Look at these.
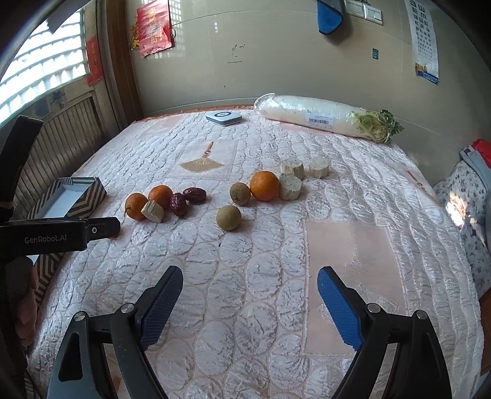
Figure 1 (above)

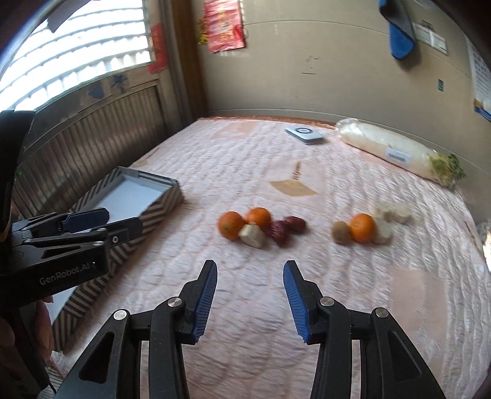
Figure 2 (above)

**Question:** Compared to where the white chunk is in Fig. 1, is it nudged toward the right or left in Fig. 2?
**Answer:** right

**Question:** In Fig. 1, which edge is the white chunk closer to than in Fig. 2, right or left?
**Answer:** left

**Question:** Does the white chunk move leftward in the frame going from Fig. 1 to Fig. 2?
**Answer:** no

